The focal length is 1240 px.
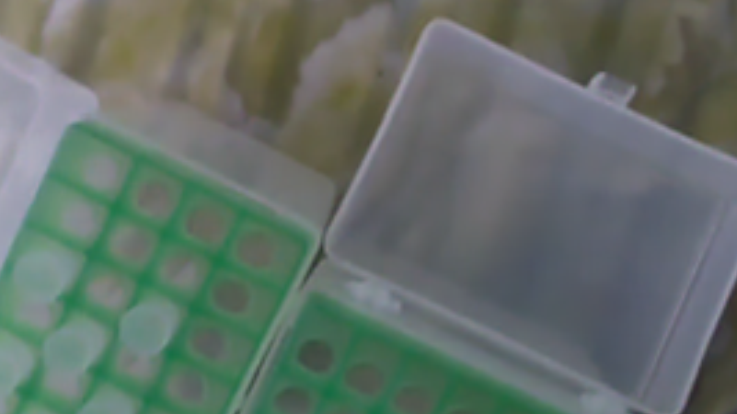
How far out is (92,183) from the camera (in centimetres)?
38.1

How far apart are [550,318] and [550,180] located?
0.057 metres

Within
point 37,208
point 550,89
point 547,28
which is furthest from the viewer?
point 547,28

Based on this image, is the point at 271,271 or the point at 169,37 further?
the point at 169,37

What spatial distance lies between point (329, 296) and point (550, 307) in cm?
15.3

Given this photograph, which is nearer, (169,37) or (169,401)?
(169,401)

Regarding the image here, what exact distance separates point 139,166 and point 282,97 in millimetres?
138

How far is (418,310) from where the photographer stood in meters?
0.399

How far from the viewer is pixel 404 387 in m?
0.389

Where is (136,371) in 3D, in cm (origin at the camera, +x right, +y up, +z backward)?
(-7.3, -5.1, -38.7)

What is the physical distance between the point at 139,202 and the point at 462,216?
16.9cm

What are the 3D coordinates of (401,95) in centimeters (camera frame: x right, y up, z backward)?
(1.3, 4.5, -49.9)

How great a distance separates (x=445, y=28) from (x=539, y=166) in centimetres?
7.2

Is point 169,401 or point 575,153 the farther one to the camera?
point 575,153

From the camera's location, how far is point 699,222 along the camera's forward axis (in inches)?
19.86

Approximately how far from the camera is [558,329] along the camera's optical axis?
514 millimetres

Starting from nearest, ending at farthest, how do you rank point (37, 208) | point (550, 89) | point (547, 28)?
point (37, 208) < point (550, 89) < point (547, 28)

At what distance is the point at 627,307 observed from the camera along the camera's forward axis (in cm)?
51.1

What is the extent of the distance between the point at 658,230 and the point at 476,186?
0.249 ft

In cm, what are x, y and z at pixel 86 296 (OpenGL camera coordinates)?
(-8.7, -2.8, -38.5)

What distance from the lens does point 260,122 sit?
0.512m

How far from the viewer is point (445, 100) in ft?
1.654

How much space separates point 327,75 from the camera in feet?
1.666
